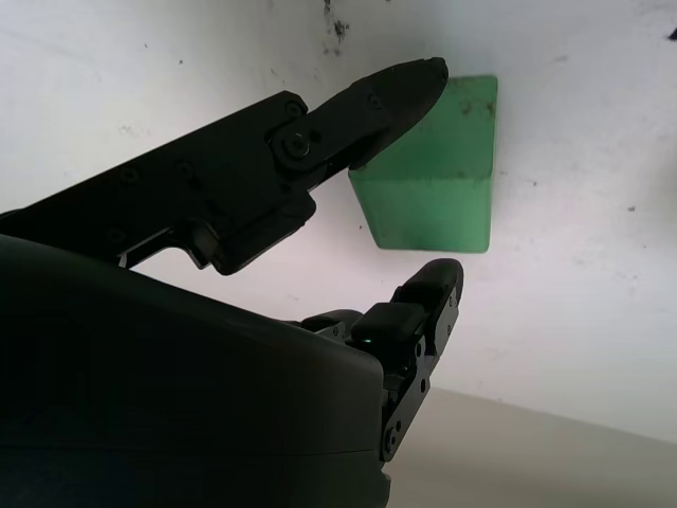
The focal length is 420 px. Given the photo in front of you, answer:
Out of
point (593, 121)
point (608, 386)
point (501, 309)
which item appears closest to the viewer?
point (593, 121)

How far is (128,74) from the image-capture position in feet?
0.630

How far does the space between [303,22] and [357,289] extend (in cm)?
24.5

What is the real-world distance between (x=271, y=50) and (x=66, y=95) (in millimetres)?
130

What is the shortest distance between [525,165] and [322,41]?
103 mm

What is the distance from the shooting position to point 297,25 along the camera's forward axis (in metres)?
0.150

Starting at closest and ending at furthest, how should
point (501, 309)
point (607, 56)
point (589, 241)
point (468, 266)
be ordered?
point (607, 56)
point (589, 241)
point (468, 266)
point (501, 309)

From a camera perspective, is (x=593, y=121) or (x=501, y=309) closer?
(x=593, y=121)

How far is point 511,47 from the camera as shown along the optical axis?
13.9 centimetres

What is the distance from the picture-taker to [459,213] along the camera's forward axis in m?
0.147

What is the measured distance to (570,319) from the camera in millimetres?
324

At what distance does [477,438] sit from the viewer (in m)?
0.816

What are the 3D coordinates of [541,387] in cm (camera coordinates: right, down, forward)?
(24.5, 16.8, 52.3)

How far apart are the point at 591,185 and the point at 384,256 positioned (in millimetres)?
143

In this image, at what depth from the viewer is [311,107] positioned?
185 mm

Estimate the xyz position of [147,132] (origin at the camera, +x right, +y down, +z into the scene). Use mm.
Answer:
(-111, -68, 229)

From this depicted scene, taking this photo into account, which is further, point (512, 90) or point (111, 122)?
point (111, 122)

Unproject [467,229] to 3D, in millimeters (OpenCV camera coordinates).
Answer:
(44, -10, 155)

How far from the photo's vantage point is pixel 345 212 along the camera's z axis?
257 millimetres

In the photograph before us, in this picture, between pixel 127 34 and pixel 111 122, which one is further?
pixel 111 122

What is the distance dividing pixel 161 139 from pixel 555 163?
0.666 ft

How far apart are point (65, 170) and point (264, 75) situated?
0.669 ft

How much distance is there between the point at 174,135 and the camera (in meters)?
0.226
